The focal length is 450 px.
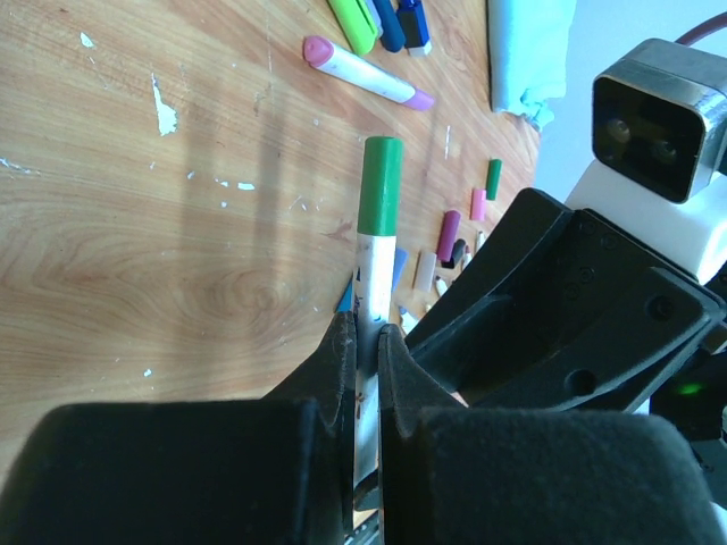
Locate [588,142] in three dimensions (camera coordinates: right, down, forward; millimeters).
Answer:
(346, -212, 696)

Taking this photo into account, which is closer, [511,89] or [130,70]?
[130,70]

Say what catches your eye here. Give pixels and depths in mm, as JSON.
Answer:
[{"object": "pen", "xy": [375, 267], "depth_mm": 138}]

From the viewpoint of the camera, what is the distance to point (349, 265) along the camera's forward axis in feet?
0.838

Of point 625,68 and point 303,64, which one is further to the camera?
point 303,64

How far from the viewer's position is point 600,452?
0.032 m

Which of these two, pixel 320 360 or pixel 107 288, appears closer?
pixel 320 360

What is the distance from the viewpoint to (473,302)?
168 mm

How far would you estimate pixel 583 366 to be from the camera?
140mm

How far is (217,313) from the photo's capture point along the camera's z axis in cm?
17.5

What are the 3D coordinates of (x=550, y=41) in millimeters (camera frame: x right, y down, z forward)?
(189, -248, 462)

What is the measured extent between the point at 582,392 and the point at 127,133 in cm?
16.2

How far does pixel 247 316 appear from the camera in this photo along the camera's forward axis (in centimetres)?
19.0

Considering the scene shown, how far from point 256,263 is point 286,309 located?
1.26 inches

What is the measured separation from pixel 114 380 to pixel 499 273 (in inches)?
5.47

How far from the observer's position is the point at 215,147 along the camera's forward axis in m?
0.162

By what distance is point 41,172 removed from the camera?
115mm

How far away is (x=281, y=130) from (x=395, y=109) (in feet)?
0.350
